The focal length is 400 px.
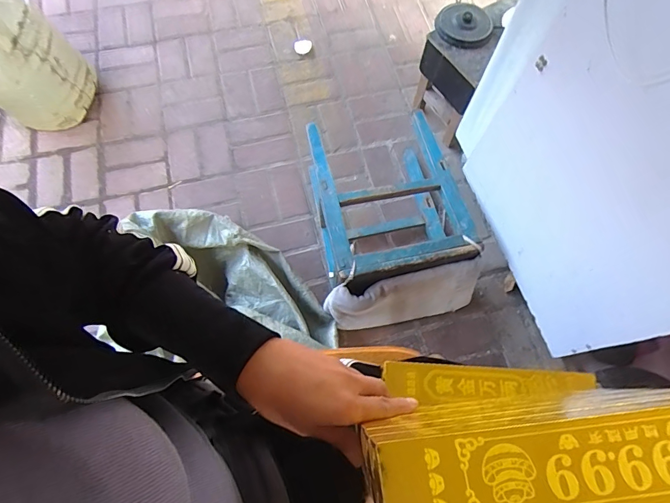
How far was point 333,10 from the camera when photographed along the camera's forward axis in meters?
1.59

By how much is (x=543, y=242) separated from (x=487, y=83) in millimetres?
400

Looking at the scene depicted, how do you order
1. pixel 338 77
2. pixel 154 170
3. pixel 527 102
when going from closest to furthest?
pixel 527 102 → pixel 154 170 → pixel 338 77

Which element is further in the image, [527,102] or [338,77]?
[338,77]

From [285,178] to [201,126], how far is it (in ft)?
1.12

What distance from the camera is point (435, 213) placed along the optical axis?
3.832 ft

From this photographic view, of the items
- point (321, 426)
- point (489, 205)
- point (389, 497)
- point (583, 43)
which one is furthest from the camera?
point (489, 205)

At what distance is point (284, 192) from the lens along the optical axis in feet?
4.08

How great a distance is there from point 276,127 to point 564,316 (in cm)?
100.2

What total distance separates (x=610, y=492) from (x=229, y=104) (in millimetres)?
1412

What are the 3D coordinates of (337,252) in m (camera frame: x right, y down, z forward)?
(0.006, 0.003, 0.909)

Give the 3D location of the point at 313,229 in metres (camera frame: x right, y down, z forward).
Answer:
(-0.066, -0.066, 1.197)

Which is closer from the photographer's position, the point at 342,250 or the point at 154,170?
the point at 342,250

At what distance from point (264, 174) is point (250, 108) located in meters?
0.27

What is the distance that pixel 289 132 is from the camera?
1337 millimetres

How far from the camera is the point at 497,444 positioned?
7.54 inches

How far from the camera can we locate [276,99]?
4.526ft

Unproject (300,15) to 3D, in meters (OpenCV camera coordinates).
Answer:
(-0.132, -0.895, 1.521)

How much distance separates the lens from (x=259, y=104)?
136.2 cm

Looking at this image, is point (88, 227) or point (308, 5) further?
point (308, 5)

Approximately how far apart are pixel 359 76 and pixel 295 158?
42.7 centimetres

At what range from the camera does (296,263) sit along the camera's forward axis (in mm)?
1164

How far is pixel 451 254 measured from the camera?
0.91 m
